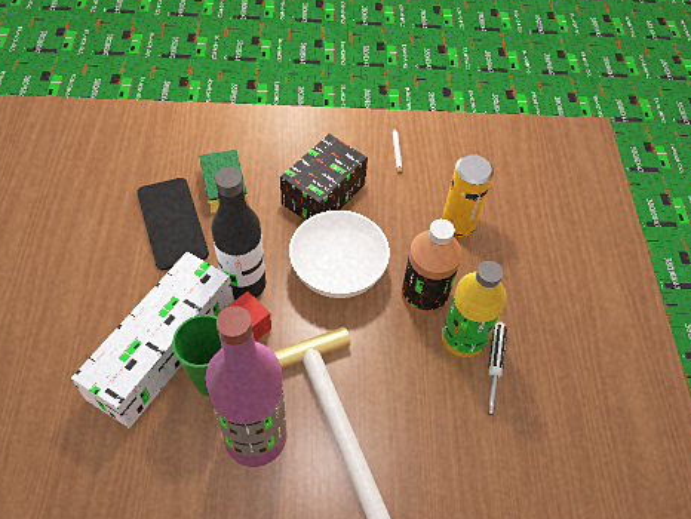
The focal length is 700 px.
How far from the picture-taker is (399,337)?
953 mm

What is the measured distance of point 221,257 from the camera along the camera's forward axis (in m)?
0.892

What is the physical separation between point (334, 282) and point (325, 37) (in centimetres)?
155.0

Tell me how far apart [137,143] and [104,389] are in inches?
17.71

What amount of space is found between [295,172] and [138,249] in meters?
0.249

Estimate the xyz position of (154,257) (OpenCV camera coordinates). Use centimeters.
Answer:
(-26.7, -0.3, 99.8)

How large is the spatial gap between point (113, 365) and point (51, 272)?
0.224m

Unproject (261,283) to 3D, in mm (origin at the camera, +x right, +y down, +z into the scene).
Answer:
(-114, 33, 965)

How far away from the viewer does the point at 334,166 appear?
102.7 cm

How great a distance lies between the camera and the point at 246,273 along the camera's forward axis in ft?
3.006

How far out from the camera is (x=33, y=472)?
839 millimetres

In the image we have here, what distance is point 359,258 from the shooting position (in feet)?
3.325

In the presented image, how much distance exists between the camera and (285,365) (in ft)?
2.965

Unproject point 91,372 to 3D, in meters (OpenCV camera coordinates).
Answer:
(-0.297, 0.133, 0.836)

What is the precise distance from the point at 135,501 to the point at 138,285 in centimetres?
29.3

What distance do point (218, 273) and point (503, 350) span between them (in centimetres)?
39.0

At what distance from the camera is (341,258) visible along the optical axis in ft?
3.327

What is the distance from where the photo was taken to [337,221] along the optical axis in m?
1.010
